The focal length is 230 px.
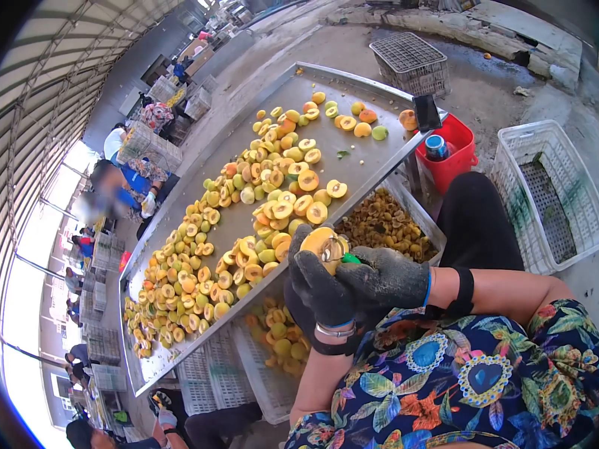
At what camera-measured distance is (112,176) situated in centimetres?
152.8

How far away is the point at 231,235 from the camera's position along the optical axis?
95.7 centimetres

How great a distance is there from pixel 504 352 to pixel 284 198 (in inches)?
29.66

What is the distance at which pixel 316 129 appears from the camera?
964 millimetres

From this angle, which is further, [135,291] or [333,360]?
[135,291]

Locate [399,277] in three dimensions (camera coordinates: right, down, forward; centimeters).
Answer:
(12.3, 6.7, 26.4)

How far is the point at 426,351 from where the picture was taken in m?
0.23

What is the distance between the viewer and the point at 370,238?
0.96 m

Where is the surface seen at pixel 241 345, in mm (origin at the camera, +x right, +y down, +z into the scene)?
(-249, 508, 857)

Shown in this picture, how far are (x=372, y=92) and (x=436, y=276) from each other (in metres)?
0.91

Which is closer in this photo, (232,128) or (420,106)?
(420,106)

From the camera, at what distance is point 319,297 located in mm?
296

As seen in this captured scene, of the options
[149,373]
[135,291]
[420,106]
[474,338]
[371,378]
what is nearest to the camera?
[474,338]

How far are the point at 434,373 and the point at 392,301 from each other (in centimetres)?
11.2

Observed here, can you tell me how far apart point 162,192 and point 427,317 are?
171.2 centimetres

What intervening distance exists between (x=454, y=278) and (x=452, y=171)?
2.411 feet

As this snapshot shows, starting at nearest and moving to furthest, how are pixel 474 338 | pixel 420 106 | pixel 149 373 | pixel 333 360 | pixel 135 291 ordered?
pixel 474 338 < pixel 333 360 < pixel 420 106 < pixel 149 373 < pixel 135 291

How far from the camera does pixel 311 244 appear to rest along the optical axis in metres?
0.31

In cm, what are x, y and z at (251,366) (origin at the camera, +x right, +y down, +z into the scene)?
(-19.9, 56.1, 77.8)

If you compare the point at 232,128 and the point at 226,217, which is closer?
the point at 226,217

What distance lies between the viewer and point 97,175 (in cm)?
150.2

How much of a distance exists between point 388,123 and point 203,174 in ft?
3.48

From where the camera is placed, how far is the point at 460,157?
724mm
